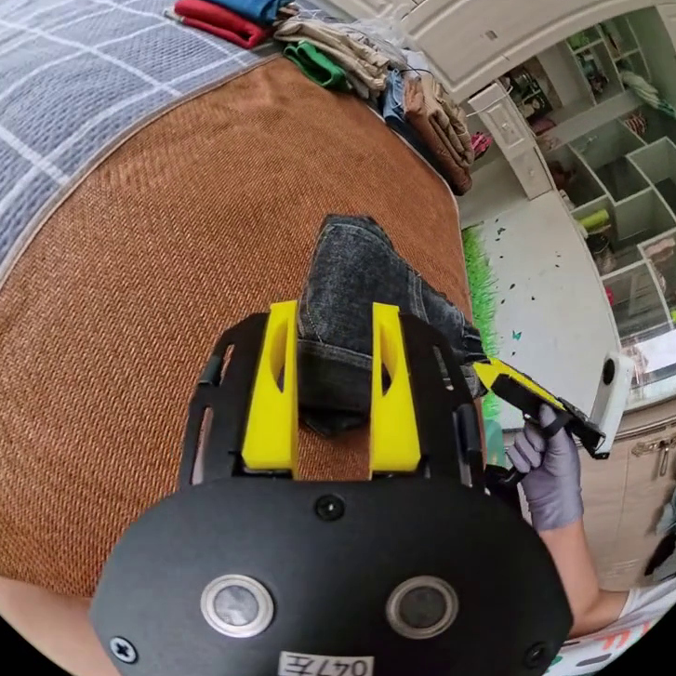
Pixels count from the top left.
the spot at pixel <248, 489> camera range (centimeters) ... 5
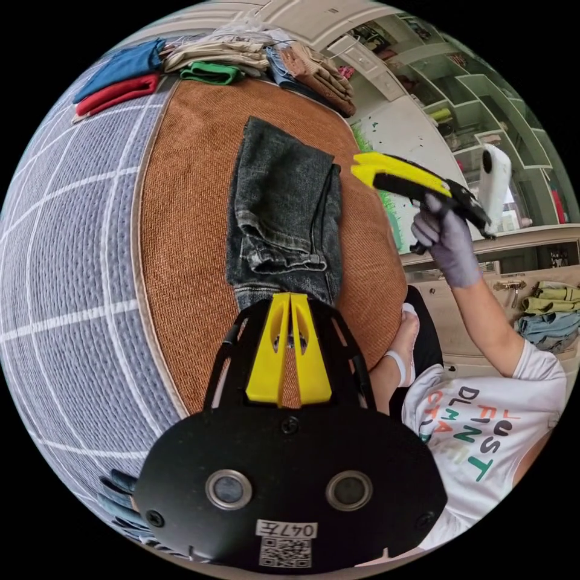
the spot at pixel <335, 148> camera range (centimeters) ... 56
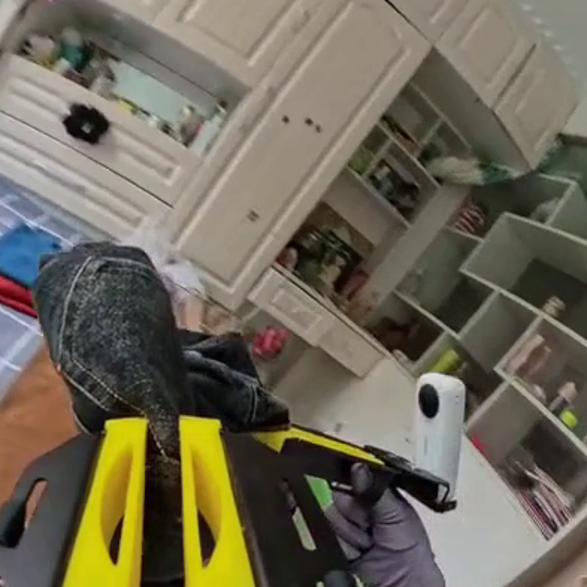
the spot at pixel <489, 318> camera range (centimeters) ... 299
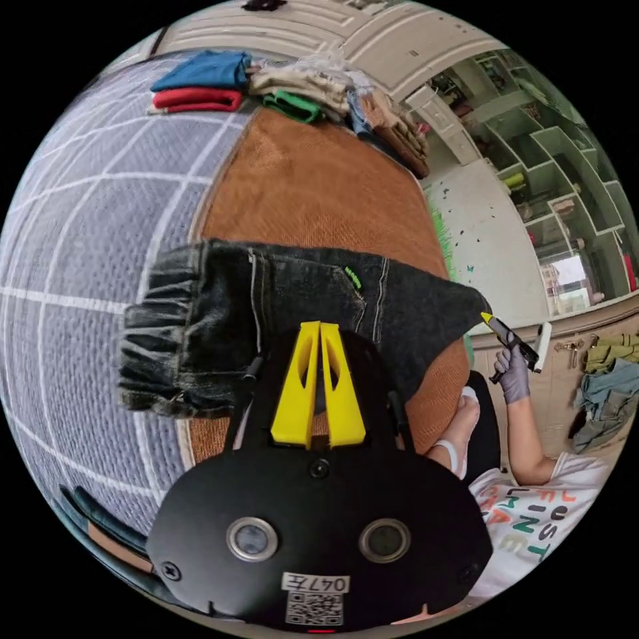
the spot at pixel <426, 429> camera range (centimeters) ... 45
